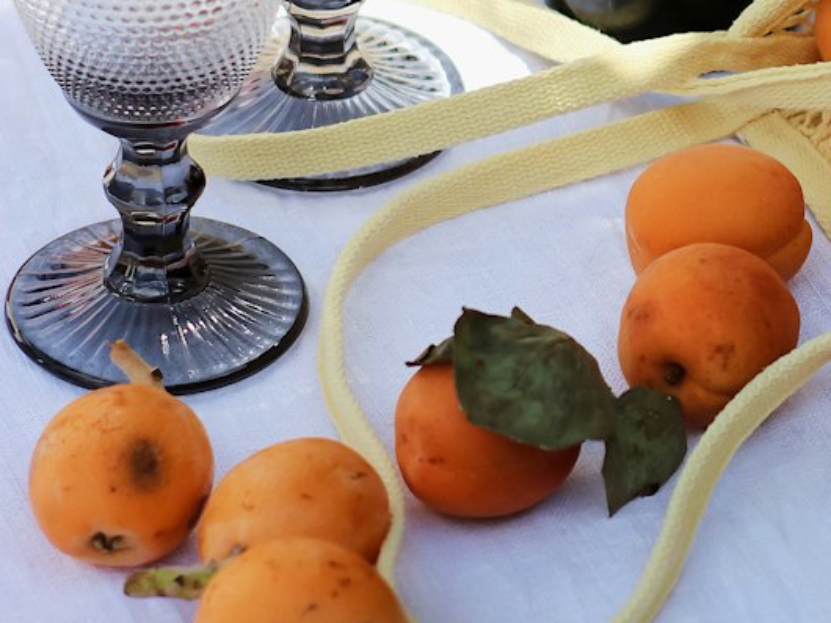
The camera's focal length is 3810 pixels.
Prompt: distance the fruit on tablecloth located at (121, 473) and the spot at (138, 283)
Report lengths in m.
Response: 0.105

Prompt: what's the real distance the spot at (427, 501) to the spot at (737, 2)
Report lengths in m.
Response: 0.241

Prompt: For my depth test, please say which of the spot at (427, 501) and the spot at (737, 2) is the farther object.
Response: spot at (737, 2)

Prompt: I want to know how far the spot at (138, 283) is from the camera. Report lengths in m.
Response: 0.991

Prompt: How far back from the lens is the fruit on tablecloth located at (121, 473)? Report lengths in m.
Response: 0.893

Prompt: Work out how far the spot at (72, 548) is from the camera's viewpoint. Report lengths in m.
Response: 0.902

